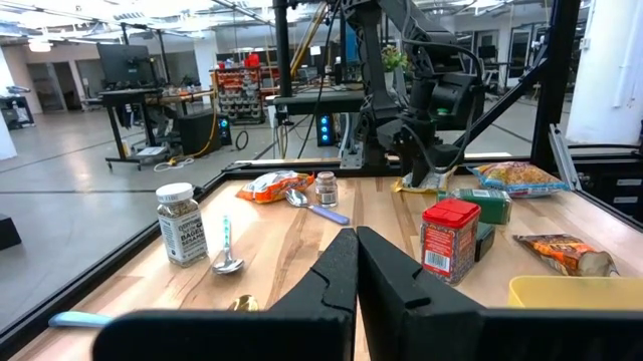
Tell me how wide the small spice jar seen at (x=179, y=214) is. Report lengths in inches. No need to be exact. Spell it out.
two inches
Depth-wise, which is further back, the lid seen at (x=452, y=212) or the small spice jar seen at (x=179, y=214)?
the small spice jar
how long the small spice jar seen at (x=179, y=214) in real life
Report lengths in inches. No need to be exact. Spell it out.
five inches
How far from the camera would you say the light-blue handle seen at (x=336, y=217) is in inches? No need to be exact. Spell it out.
twenty-two inches
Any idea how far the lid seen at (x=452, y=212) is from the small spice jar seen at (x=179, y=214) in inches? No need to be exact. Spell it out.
thirteen inches
